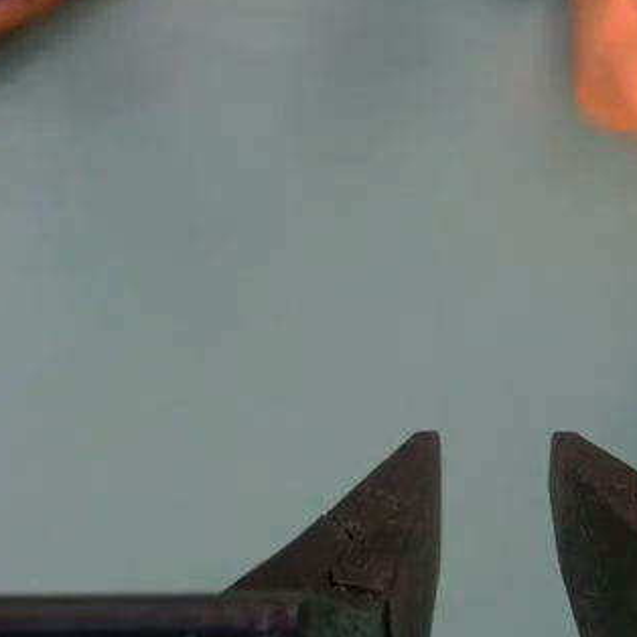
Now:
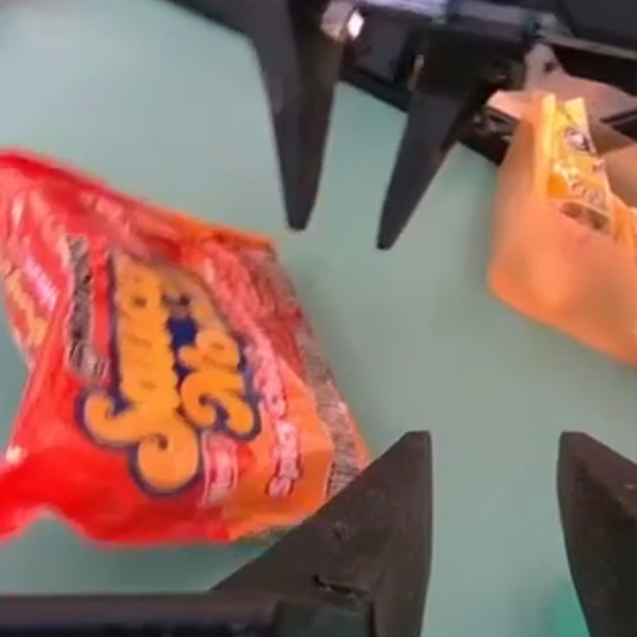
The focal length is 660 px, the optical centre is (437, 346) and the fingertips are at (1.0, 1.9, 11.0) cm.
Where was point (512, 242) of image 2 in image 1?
[595, 55]
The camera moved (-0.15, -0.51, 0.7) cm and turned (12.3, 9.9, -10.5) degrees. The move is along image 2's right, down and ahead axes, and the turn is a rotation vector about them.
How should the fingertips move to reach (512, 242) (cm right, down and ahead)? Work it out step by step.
Same point in image 1: (595, 55)
Lens distortion: small
Corrected for the turn = (595, 55) rotated by (-12.3, -9.9, 10.5) degrees = (505, 237)
Shift in x = 505 - 512 = -7 px, too small to triangulate
Depth ≈ 36.5 cm
Right of the camera = (x - centre x) × depth / focal length = (512 - 437) × 36.5 / 660 = 4.1 cm
Down from the camera = (y - centre y) × depth / focal length = (242 - 346) × 36.5 / 660 = -5.8 cm
From the fingertips = (right, down, depth) - fingertips = (4.1, -5.8, 36.5) - (1.0, 1.9, 11.0) = (3.1, -7.7, 25.5) cm
Between the fingers? no
